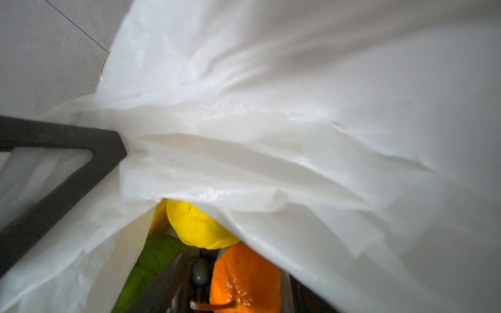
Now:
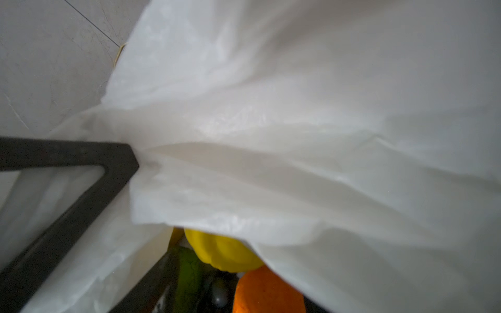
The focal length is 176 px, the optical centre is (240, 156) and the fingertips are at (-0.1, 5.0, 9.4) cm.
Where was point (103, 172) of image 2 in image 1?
[91, 156]
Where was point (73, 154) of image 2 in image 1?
[62, 136]
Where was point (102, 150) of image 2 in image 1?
[91, 135]
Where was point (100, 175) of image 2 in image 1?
[88, 159]
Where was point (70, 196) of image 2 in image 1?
[59, 176]
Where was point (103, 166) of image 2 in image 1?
[92, 151]
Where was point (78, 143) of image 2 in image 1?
[69, 126]
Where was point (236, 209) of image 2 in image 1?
[213, 183]
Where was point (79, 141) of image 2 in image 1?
[69, 125]
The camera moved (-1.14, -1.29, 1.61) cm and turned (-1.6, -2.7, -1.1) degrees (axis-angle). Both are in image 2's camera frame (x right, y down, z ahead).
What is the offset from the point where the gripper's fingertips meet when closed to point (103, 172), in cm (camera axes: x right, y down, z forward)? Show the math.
Match in image 1: (91, 156)
Lens distortion: small
With the camera's turn undone = (91, 156) rotated by (1.6, 2.7, 1.1) degrees = (105, 148)
Parallax in y = 148 - 172 = -24 px
Pixels from centre = 148 - 156 = -8 px
Depth = (focal length * move down - pixels from centre * move ahead) / parallax = (176 * (-1.29) - (-8) * 1.61) / (-24) = (-227.04 - (-12.88)) / (-24) = -214.16 / (-24) = 8.9 cm
Right of the camera = (x - centre x) * depth / focal length = (103 - 240) * 8.9 / 176 = -6.9 cm
Down from the camera = (y - centre y) * depth / focal length = (172 - 156) * 8.9 / 176 = 0.8 cm
From the fingertips = (right, down, depth) - fingertips = (-6.9, 0.8, 8.9) - (-0.1, 5.0, 9.4) = (-6.8, -4.2, -0.5) cm
Would the fingertips close on that exact spot? no
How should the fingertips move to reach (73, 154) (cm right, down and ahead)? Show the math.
Match in image 1: (62, 136)
Lens distortion: small
With the camera's turn undone = (62, 136) rotated by (1.6, 2.7, 1.1) degrees = (78, 129)
Parallax in y = 129 - 154 = -25 px
Pixels from centre = 129 - 156 = -27 px
Depth = (focal length * move down - pixels from centre * move ahead) / parallax = (176 * (-1.29) - (-27) * 1.61) / (-25) = (-227.04 - (-43.47)) / (-25) = -183.57 / (-25) = 7.3 cm
Right of the camera = (x - centre x) * depth / focal length = (73 - 240) * 7.3 / 176 = -6.9 cm
Down from the camera = (y - centre y) * depth / focal length = (154 - 156) * 7.3 / 176 = -0.1 cm
From the fingertips = (right, down, depth) - fingertips = (-6.9, -0.1, 7.3) - (-0.1, 5.0, 9.4) = (-6.8, -5.1, -2.1) cm
Would the fingertips close on that exact spot? no
